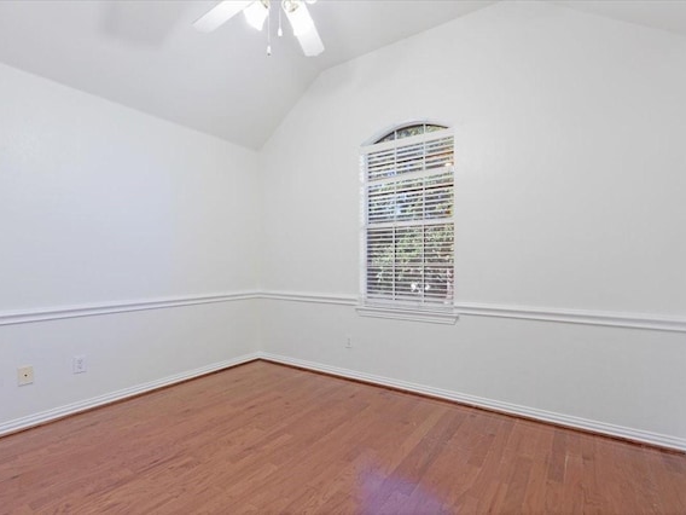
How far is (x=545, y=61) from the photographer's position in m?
2.48

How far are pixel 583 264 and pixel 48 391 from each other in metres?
3.71

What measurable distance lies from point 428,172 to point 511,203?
74 cm

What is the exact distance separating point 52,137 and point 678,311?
4170 mm

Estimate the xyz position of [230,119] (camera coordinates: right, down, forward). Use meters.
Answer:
(-1.11, -1.36, 3.57)

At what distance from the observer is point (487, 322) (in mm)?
2699

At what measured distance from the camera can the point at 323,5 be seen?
275 centimetres

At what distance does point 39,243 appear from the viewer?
98.3 inches

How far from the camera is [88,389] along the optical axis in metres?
2.72

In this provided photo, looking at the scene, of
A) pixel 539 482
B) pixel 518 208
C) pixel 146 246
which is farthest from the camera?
pixel 146 246

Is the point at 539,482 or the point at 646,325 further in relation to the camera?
the point at 646,325

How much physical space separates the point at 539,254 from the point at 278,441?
2106 millimetres

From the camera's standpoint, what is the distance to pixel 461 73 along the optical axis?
2814 millimetres

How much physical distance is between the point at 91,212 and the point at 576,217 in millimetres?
3448

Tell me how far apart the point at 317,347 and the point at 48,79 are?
9.83 feet

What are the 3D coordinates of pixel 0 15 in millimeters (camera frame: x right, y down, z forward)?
(-1999, -1413, 2123)

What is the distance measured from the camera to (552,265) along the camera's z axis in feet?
8.08

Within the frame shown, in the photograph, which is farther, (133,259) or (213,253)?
(213,253)

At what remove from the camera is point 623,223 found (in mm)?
2242

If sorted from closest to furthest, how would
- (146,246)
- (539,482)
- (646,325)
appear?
(539,482) < (646,325) < (146,246)

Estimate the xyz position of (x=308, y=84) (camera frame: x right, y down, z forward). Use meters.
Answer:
(-0.35, -1.75, 3.68)

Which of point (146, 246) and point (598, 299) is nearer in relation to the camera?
point (598, 299)

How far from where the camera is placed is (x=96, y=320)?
2787mm
